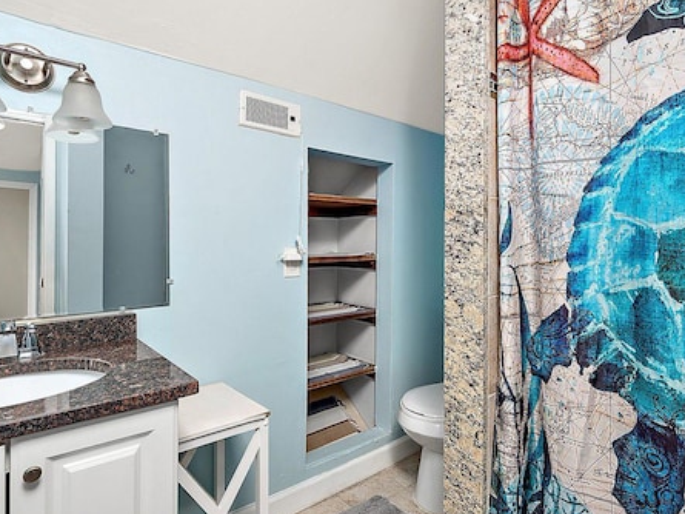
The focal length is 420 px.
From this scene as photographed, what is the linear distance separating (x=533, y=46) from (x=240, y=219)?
1294 millimetres

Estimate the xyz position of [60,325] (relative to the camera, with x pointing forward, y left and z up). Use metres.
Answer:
(1.39, 0.97, -0.23)

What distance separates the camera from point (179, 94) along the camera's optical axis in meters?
1.65

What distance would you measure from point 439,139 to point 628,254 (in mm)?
1765

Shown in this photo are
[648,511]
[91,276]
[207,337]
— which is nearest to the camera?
[648,511]

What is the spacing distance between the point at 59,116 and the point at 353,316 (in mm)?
1751

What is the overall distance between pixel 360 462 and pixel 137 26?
2357 mm

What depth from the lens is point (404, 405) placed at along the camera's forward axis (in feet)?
7.16

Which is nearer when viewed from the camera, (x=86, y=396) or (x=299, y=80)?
(x=86, y=396)

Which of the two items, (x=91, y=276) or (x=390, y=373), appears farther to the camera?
(x=390, y=373)

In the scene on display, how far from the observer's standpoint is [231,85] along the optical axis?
5.88ft

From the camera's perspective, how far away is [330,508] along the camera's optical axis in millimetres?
2132

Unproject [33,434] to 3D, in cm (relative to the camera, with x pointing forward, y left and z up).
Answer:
(90, 68, -39)

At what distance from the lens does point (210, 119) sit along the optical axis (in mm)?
1742

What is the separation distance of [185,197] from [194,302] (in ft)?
1.44

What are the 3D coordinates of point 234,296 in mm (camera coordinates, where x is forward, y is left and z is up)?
(1863, 489, -176)

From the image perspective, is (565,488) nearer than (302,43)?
Yes

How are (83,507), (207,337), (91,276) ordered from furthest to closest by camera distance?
(207,337)
(91,276)
(83,507)

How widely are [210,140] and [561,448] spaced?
1.71m

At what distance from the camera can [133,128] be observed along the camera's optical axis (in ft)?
5.08

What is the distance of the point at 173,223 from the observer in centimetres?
166

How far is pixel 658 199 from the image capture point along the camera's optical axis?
3.89 feet

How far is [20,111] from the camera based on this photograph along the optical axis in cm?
133
